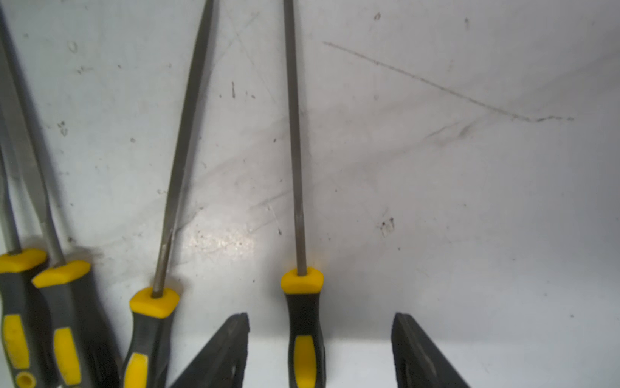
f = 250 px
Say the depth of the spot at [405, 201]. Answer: I'd say 102 mm.
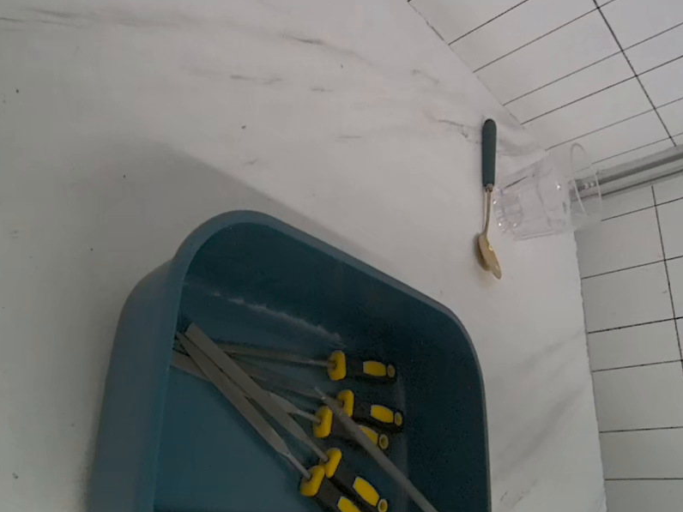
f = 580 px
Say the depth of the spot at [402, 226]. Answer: I'd say 498 mm.
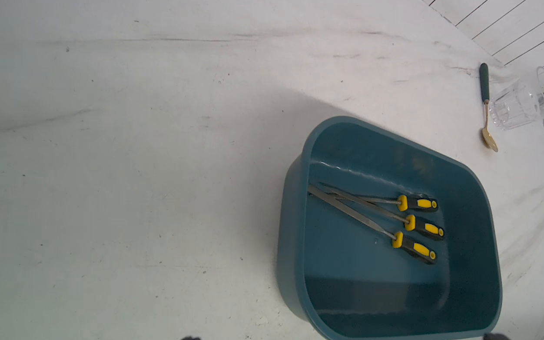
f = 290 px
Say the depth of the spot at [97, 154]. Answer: I'd say 226 mm.
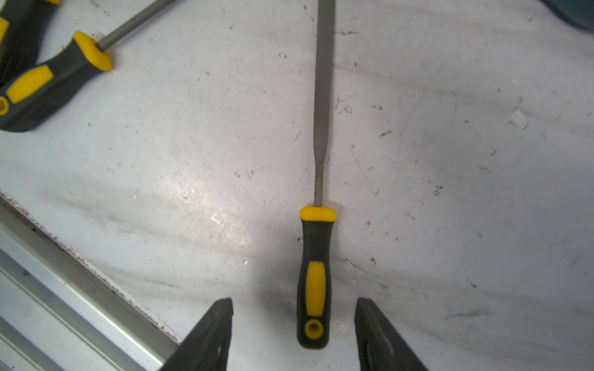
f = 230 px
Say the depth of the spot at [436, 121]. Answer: I'd say 110 mm.
